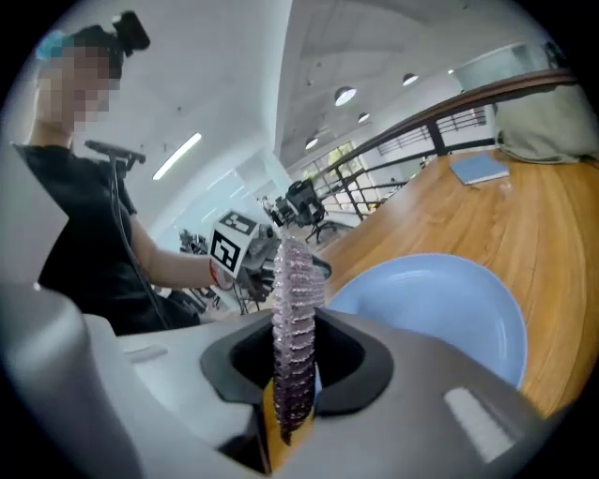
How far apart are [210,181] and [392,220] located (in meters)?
3.720

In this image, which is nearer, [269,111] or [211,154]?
[269,111]

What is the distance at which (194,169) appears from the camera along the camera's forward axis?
263.9 cm

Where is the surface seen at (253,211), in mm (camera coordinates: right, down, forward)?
(-1154, -700, 3386)

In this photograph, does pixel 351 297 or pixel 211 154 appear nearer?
pixel 351 297

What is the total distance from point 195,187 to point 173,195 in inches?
24.26

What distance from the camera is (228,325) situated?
0.069 metres

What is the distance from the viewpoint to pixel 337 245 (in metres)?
0.428

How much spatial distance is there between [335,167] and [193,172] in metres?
3.154

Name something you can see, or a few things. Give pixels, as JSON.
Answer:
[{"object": "scrubber", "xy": [295, 309]}]

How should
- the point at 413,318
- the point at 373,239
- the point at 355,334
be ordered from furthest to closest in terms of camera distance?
1. the point at 373,239
2. the point at 413,318
3. the point at 355,334

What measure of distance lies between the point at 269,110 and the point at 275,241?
2.654 m

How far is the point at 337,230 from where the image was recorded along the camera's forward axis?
2.387m

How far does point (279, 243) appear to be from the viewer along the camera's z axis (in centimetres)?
26.2

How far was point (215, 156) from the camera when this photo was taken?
2.724 metres

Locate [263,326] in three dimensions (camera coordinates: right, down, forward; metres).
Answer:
(-0.021, 0.050, 0.073)

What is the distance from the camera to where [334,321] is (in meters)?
0.079

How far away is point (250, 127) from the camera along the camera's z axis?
272.1cm
